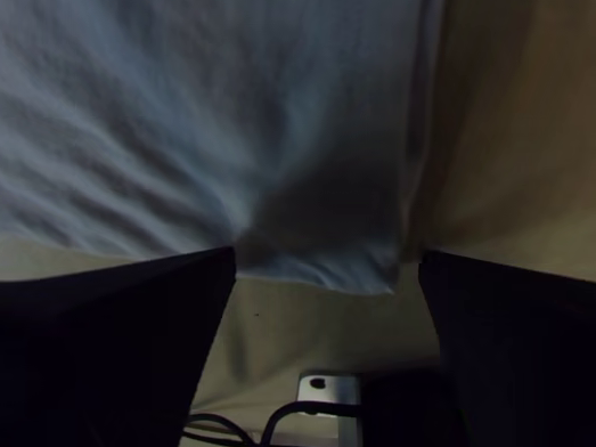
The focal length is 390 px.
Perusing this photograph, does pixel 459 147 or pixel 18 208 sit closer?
pixel 459 147

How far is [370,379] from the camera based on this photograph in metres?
0.179

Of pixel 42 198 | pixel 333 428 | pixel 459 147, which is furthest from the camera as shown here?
pixel 333 428

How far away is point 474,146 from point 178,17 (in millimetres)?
81

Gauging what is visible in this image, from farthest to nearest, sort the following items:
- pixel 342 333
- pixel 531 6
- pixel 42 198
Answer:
pixel 342 333 > pixel 42 198 > pixel 531 6

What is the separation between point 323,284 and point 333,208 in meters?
0.032

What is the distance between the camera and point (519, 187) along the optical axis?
0.102m

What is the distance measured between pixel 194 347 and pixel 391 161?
0.072m

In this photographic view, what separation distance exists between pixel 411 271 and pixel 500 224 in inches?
1.31

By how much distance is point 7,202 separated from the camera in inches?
4.75

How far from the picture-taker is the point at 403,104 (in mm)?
87

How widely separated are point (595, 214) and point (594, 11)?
2.84 inches

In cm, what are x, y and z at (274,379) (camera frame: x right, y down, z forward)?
(-1.3, 7.8, 18.4)

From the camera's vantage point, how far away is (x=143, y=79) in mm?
87

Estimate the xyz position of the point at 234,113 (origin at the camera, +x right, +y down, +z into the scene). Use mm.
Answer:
(-16, -26, 92)

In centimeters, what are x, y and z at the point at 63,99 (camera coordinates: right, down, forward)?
(-6.7, -3.1, 9.2)

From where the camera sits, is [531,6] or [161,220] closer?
[531,6]

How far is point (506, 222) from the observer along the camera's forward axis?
11.1 cm

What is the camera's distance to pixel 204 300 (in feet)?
0.336

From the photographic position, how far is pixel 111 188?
11.1cm

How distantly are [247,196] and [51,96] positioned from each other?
65 mm

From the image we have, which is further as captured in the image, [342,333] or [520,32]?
[342,333]

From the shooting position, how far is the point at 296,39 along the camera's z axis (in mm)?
79
